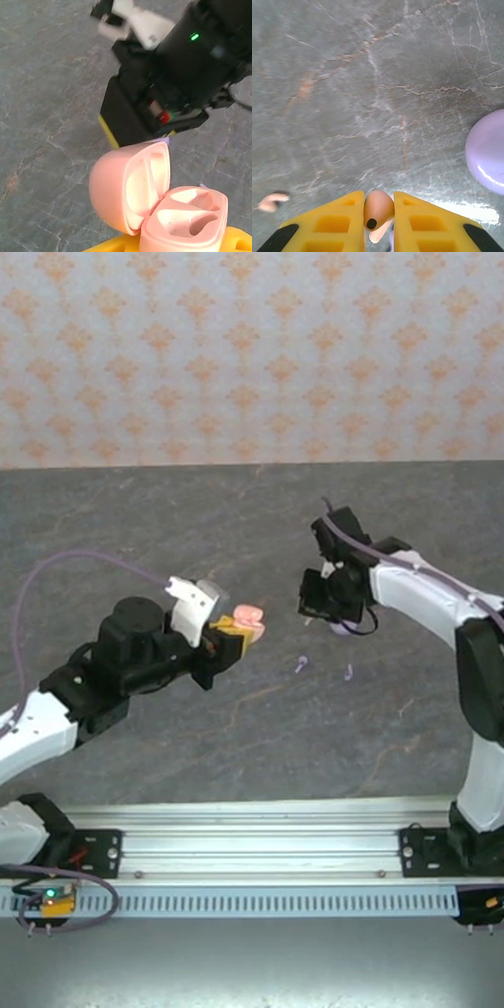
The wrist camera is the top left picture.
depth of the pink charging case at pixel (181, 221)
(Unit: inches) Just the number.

3.3

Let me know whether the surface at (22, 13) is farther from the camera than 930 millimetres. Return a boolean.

false

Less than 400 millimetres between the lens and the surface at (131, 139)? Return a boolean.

true

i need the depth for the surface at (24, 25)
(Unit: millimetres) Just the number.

511

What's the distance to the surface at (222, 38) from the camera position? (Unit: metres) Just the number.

0.193

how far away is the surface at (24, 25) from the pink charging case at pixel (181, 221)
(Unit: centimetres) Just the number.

49.2

